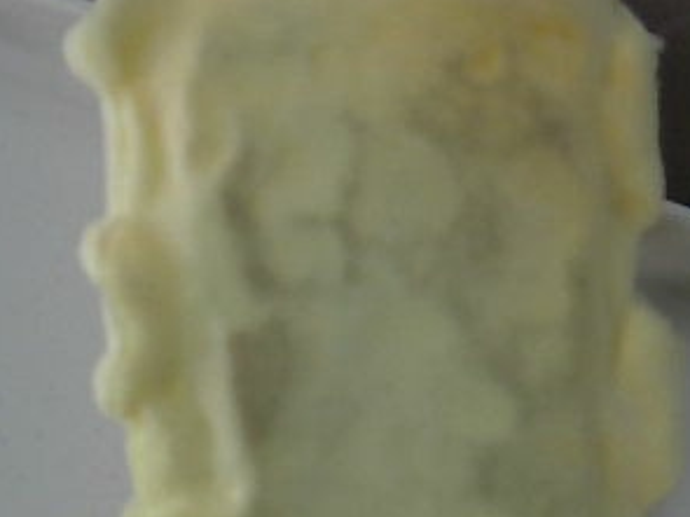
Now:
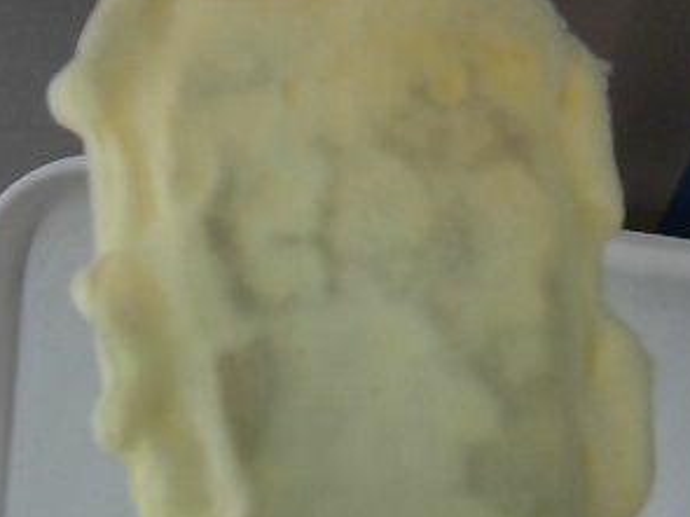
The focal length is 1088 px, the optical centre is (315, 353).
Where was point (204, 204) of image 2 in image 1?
moved
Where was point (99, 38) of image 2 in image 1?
moved
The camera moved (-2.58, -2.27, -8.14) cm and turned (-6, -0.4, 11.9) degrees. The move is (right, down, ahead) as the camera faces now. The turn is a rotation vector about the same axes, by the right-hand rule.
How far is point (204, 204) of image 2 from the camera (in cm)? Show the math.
Match in image 1: it moved, so can't triangulate
Estimated depth ≈ 11.9 cm
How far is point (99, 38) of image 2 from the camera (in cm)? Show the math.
Match in image 1: it moved, so can't triangulate
Estimated depth ≈ 12.3 cm
